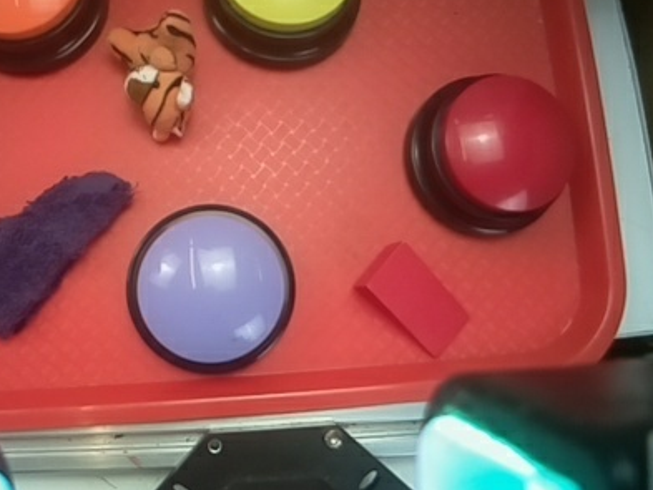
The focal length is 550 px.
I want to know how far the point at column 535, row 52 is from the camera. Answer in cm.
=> 34.4 centimetres.
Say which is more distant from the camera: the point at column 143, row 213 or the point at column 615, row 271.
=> The point at column 615, row 271.
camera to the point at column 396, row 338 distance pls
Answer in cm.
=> 30.6 centimetres.
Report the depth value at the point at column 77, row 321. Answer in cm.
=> 27.0 centimetres.
